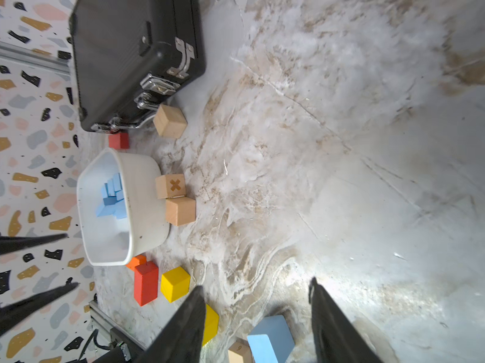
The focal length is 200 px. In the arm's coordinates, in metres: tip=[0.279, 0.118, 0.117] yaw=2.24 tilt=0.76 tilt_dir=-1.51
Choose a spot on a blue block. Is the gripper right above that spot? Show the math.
Blue block: at (273, 330)
Spot straight below the gripper: (333, 238)
Offset right in the picture ≈ -0.048 m
Offset up in the picture ≈ -0.090 m
Picture right, in the arm's axes = (cos(yaw), sin(yaw)) = (cos(2.24), sin(2.24)) = (-0.620, 0.784)
Picture up, in the arm's axes = (-sin(yaw), cos(yaw)) = (-0.784, -0.620)
Move = offset right × picture right + offset up × picture up = -0.048 × (-0.620, 0.784) + (-0.090) × (-0.784, -0.620) = (0.100, 0.018) m
New position = tip + move = (0.279, 0.118) + (0.100, 0.018) = (0.379, 0.136) m
Length of the move = √(0.100² + 0.018²) = 0.102 m
Lined up (within 0.02 m)? 0.102 ≥ 0.02, so no
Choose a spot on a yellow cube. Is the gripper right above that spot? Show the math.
Yellow cube: at (175, 283)
Spot straight below the gripper: (333, 238)
Offset right in the picture ≈ -0.211 m
Offset up in the picture ≈ -0.099 m
Picture right, in the arm's axes = (cos(yaw), sin(yaw)) = (cos(2.24), sin(2.24)) = (-0.620, 0.784)
Picture up, in the arm's axes = (-sin(yaw), cos(yaw)) = (-0.784, -0.620)
Move = offset right × picture right + offset up × picture up = -0.211 × (-0.620, 0.784) + (-0.099) × (-0.784, -0.620) = (0.208, -0.104) m
New position = tip + move = (0.279, 0.118) + (0.208, -0.104) = (0.487, 0.014) m
Length of the move = √(0.208² + (-0.104)²) = 0.233 m
Lined up (within 0.02 m)? 0.233 ≥ 0.02, so no
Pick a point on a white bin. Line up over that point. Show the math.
White bin: at (144, 207)
Spot straight below the gripper: (333, 238)
Offset right in the picture ≈ -0.249 m
Offset up in the picture ≈ 0.002 m
Picture right, in the arm's axes = (cos(yaw), sin(yaw)) = (cos(2.24), sin(2.24)) = (-0.620, 0.784)
Picture up, in the arm's axes = (-sin(yaw), cos(yaw)) = (-0.784, -0.620)
Move = offset right × picture right + offset up × picture up = -0.249 × (-0.620, 0.784) + 0.002 × (-0.784, -0.620) = (0.153, -0.196) m
New position = tip + move = (0.279, 0.118) + (0.153, -0.196) = (0.432, -0.078) m
Length of the move = √(0.153² + (-0.196)²) = 0.249 m
Lined up before moving (within 0.02 m)? 0.249 ≥ 0.02, so no
